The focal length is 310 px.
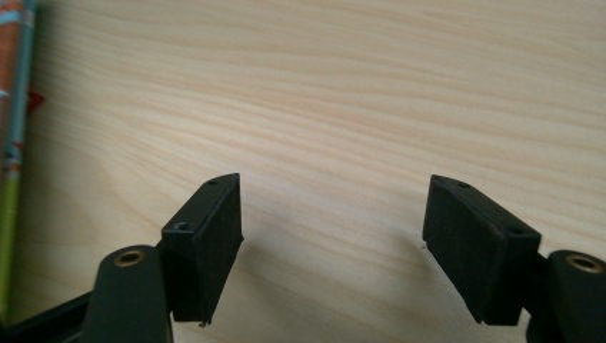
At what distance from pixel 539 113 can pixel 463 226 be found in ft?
0.360

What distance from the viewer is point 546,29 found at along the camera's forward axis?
18.1cm

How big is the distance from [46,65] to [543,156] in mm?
246

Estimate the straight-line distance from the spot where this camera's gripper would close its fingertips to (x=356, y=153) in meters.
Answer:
0.028

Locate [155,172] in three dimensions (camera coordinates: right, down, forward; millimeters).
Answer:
(-61, 0, 127)

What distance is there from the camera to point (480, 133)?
0.139 metres

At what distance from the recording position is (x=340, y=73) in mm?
160

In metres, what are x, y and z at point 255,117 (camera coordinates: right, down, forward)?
(-0.022, -0.025, 0.143)

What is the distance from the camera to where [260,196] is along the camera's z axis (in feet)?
0.397

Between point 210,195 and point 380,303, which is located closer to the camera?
point 210,195

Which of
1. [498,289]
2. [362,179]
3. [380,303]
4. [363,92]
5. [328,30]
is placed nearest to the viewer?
[498,289]

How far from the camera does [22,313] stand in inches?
3.86

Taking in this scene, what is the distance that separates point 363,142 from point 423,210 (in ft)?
0.125

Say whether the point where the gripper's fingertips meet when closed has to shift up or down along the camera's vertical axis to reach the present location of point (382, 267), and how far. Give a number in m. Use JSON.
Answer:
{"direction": "down", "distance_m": 0.026}

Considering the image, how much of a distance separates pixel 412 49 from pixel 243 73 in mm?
93

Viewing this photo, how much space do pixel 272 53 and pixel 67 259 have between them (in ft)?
0.428

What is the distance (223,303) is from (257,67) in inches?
4.54

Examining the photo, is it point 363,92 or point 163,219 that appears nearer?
point 163,219

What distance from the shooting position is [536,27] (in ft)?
0.596

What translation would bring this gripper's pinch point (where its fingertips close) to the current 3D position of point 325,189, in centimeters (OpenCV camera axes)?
(0.0, 0.1, 1.1)

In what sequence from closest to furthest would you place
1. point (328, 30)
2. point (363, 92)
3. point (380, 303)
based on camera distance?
point (380, 303)
point (363, 92)
point (328, 30)

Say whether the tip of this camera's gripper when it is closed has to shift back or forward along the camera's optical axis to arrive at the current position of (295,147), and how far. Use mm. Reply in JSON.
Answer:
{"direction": "forward", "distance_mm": 22}

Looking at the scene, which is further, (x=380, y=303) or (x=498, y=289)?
(x=380, y=303)

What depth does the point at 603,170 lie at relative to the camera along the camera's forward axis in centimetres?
12.8

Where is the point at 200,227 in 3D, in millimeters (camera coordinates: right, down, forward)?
(-21, 12, 65)

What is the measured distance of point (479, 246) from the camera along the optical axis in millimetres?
68

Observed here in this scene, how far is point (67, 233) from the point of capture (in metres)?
0.112
